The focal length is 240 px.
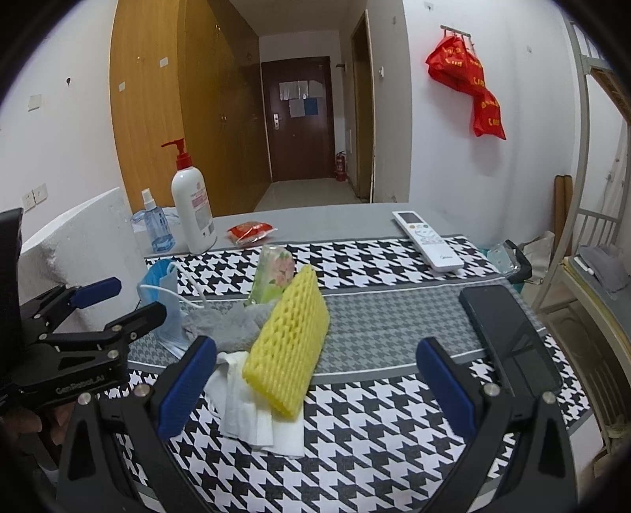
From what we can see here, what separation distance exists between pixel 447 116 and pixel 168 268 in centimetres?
139.7

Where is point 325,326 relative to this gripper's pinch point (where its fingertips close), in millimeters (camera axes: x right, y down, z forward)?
(7, 16, 91)

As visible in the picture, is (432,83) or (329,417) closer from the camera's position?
(329,417)

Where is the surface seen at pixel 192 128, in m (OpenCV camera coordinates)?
(-0.772, -0.877, 1.185)

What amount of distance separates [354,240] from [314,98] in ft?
11.83

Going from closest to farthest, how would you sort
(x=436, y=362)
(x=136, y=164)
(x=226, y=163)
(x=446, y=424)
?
1. (x=436, y=362)
2. (x=446, y=424)
3. (x=136, y=164)
4. (x=226, y=163)

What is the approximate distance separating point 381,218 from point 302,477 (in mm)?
431

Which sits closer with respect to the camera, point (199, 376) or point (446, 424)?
point (199, 376)

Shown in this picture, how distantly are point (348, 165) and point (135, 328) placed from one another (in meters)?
3.54

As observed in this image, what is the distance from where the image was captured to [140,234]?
51.2cm

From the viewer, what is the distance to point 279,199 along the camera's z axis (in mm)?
2943

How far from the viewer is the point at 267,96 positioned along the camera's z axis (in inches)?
115.44

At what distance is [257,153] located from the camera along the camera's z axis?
281.5cm

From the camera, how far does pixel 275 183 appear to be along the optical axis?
3.66 metres

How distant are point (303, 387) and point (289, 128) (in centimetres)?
382.8

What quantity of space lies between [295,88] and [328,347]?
12.642 feet

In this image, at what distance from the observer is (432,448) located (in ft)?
0.41

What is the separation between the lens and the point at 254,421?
0.14 meters

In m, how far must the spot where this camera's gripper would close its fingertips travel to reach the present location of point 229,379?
0.07

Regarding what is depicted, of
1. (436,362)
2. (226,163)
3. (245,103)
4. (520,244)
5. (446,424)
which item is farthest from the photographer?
(245,103)

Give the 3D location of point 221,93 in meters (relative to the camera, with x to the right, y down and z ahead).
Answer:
(-0.794, -1.464, 1.515)

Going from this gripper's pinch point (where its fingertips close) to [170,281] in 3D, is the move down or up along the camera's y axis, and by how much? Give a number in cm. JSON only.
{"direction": "up", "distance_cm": 2.5}

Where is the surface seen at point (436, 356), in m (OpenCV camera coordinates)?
(0.049, 0.036, 0.086)

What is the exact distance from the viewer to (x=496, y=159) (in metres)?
1.06

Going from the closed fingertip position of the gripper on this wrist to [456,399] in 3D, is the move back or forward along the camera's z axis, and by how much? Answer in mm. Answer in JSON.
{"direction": "back", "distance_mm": 64}

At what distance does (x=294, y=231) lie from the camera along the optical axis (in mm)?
425

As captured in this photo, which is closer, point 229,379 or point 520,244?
point 229,379
